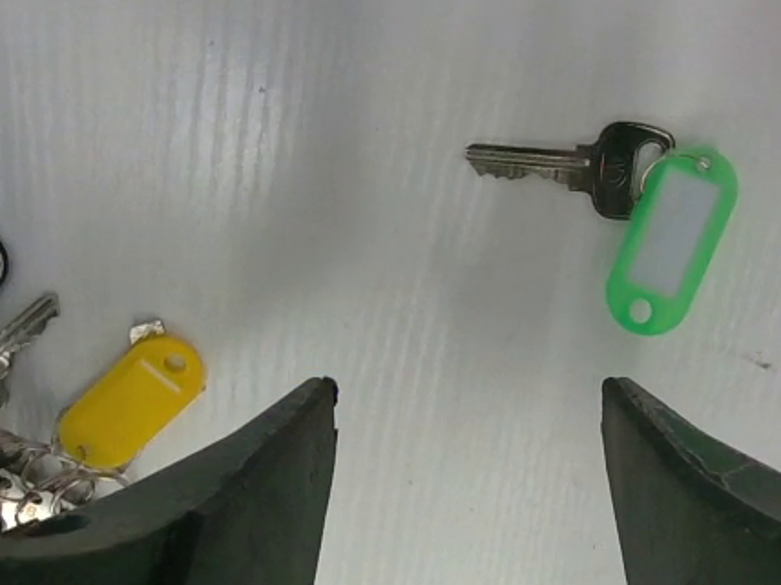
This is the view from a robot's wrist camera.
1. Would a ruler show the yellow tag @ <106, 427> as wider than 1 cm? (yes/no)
Yes.
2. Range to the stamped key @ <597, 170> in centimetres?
18.1 cm.
